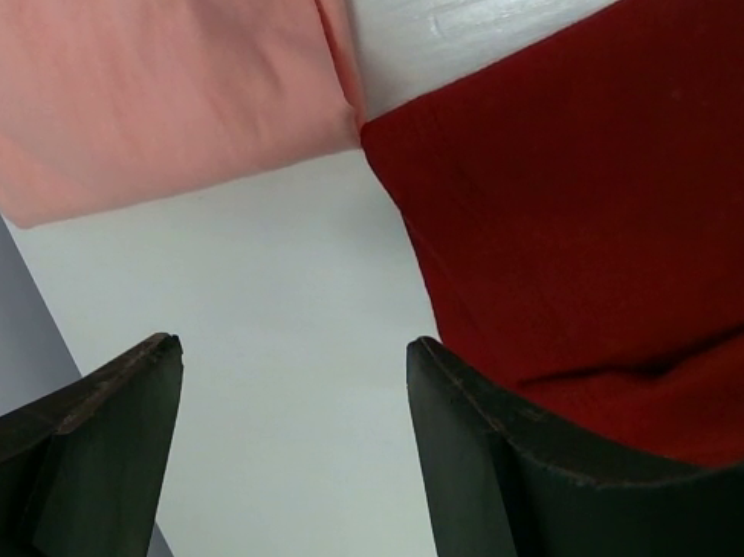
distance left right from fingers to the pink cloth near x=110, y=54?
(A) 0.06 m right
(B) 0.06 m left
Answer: (B) 0.06 m left
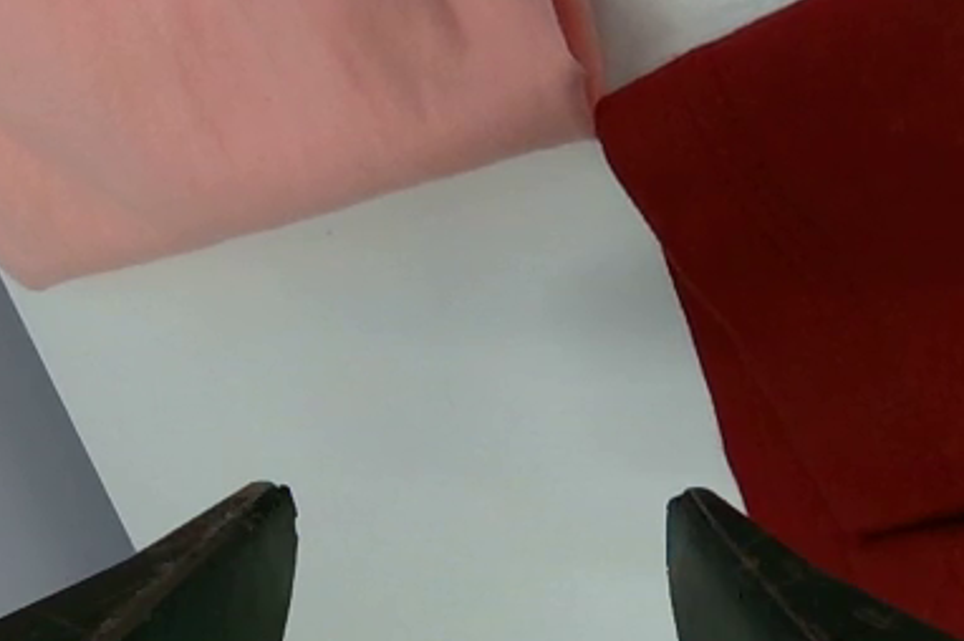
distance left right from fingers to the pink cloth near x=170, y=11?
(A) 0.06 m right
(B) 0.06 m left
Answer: (B) 0.06 m left
